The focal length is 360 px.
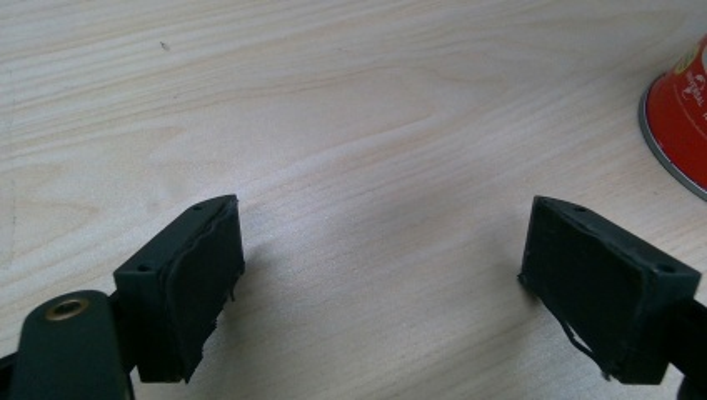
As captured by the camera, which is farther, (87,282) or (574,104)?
(574,104)

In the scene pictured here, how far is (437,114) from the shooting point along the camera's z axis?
0.423ft

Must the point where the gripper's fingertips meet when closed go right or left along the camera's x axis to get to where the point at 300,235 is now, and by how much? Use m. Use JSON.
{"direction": "left", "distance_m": 0.025}

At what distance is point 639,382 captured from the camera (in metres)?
0.063

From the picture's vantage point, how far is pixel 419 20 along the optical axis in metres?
0.154

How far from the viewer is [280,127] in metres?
0.126

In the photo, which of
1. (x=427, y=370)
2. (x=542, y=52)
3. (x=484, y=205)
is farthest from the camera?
(x=542, y=52)

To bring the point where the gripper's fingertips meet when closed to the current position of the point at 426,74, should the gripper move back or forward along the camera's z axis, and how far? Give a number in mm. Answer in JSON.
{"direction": "forward", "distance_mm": 25}

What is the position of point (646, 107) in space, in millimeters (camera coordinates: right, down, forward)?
(103, -33, 126)

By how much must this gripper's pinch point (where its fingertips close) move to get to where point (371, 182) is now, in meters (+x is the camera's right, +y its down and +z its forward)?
(-0.004, -0.013, 0.002)

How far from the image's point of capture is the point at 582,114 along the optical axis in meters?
0.129

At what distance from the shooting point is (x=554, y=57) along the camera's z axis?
0.469 ft

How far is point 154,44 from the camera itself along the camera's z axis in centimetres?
14.7

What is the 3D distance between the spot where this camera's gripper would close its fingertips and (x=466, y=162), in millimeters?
34

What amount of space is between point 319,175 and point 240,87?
0.164 ft

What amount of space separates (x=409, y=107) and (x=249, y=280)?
0.263 ft

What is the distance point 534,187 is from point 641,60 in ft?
0.266

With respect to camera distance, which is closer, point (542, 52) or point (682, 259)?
point (682, 259)

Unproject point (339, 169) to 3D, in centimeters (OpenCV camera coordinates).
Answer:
(-0.5, -1.0, 11.8)

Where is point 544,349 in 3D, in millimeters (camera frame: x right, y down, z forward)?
(49, 38, 92)

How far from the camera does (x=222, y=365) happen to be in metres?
0.090

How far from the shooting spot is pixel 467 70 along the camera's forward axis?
0.139 metres

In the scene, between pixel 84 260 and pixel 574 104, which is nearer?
pixel 84 260

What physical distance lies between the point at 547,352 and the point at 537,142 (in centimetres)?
6.8

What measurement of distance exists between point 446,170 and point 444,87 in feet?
0.123

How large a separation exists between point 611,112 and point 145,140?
0.165 m

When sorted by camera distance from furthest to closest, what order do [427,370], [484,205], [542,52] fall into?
[542,52], [484,205], [427,370]
